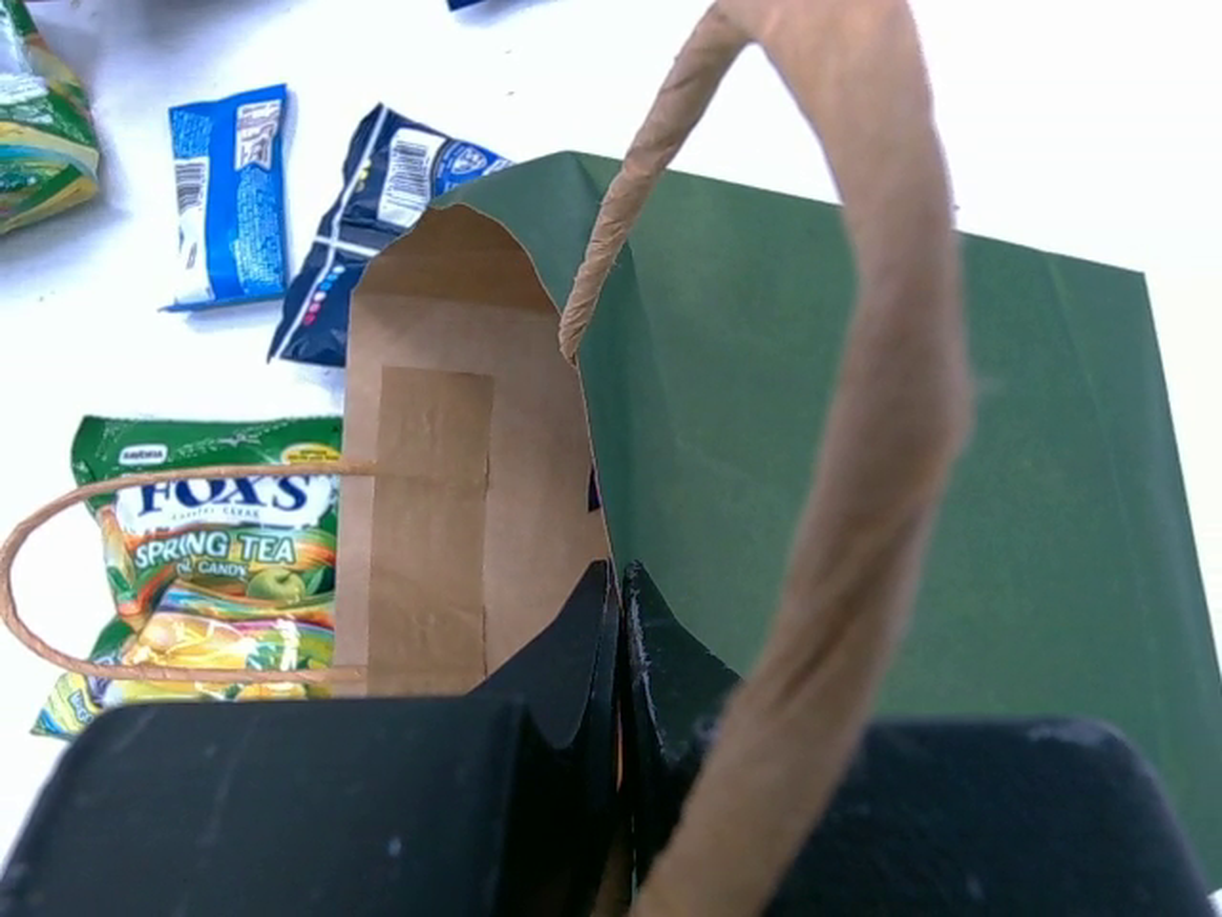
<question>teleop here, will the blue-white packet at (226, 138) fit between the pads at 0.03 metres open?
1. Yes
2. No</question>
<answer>2.</answer>
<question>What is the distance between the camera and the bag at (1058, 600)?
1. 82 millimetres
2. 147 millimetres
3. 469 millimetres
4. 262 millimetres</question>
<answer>4.</answer>
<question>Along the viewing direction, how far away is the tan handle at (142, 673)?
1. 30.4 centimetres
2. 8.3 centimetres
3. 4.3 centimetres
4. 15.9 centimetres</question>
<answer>1.</answer>
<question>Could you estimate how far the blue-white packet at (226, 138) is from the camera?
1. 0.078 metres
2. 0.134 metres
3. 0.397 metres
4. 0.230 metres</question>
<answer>3.</answer>
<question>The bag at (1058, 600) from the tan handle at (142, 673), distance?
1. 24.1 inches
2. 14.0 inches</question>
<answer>2.</answer>
